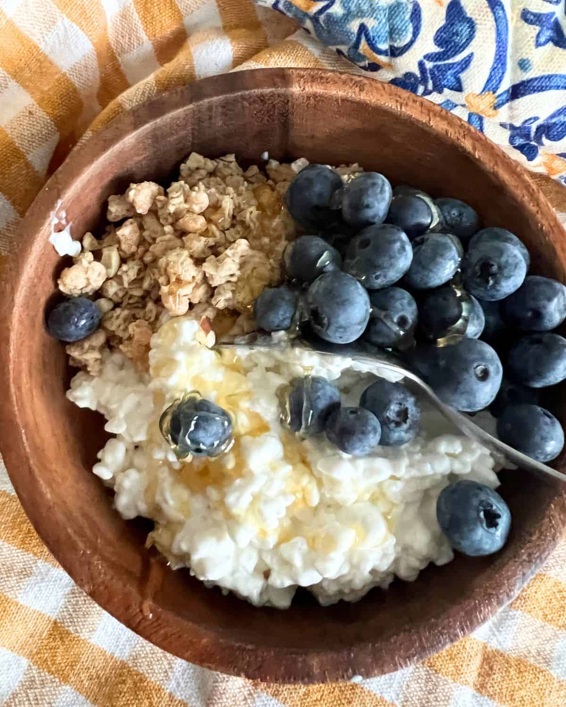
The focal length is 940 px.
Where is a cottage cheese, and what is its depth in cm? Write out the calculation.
Position in the image: (272, 476)
Endpoints: (70, 398), (449, 547)
Size in the image = sqrt((449 - 70)**2 + (547 - 398)**2) = 407 px
Actual size ~ 8.4 cm
Depth = focal length * actual size / size in the image = 940 * 8.4 / 407 = 19.4 cm
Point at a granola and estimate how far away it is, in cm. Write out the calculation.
Position in the image: (184, 254)
Endpoints: (67, 348), (356, 165)
Size in the image = sqrt((356 - 67)**2 + (348 - 165)**2) = 342 px
Actual size ~ 7.4 cm
Depth = focal length * actual size / size in the image = 940 * 7.4 / 342 = 20.3 cm
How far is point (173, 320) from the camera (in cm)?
19.7
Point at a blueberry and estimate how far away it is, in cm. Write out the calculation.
Position in the image: (460, 373)
Endpoints: (409, 354), (499, 386)
Size in the image = sqrt((499 - 409)**2 + (386 - 354)**2) = 96 px
Actual size ~ 1.9 cm
Depth = focal length * actual size / size in the image = 940 * 1.9 / 96 = 18.6 cm
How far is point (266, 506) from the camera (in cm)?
18.8
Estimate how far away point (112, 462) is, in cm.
19.9
